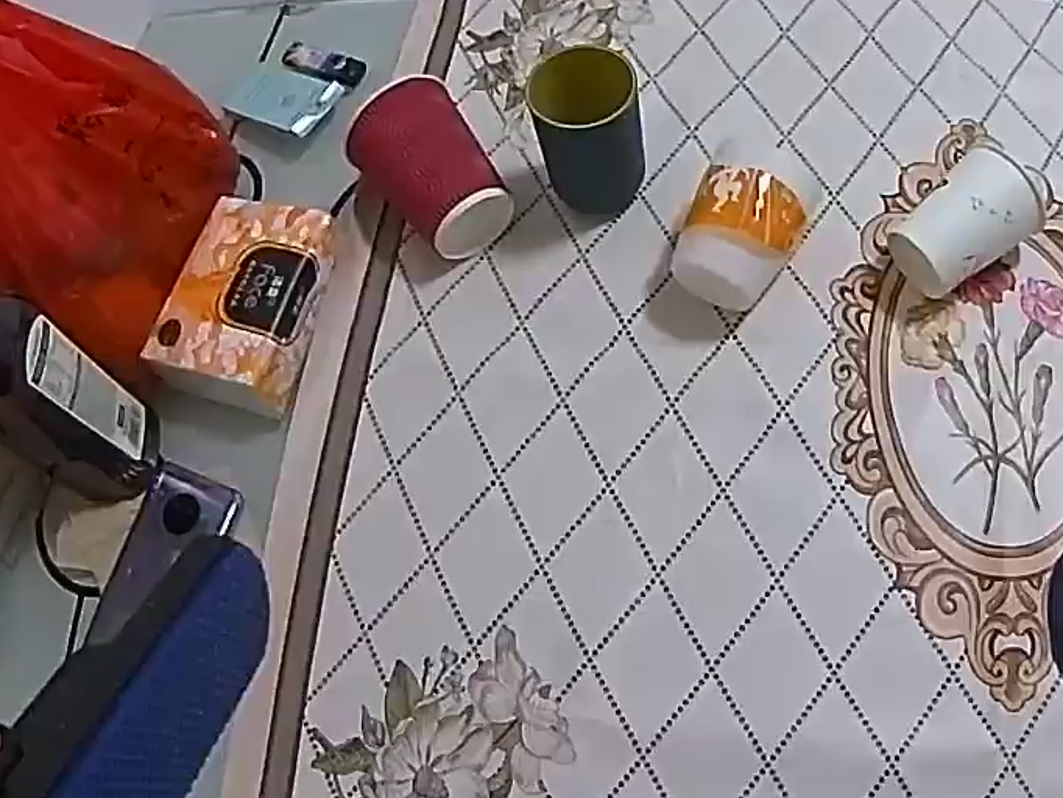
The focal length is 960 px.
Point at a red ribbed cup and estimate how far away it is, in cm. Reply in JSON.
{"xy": [429, 169], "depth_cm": 60.3}
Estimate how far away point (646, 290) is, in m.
0.619
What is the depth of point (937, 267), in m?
0.561
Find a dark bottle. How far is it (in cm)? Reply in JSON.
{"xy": [24, 379], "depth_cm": 44.0}
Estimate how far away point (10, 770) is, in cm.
6.6
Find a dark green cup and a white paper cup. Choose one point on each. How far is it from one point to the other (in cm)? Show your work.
Dark green cup: pixel (588, 130), depth ≈ 56.8 cm
White paper cup: pixel (967, 220), depth ≈ 56.2 cm
Difference in the image plane ≈ 23.6 cm
Depth difference = 56.8 - 56.2 = 0.6 cm
Straight-line distance = √(difference in the image plane² + depth difference²) = √(23.6² + 0.6²) = 23.6 cm
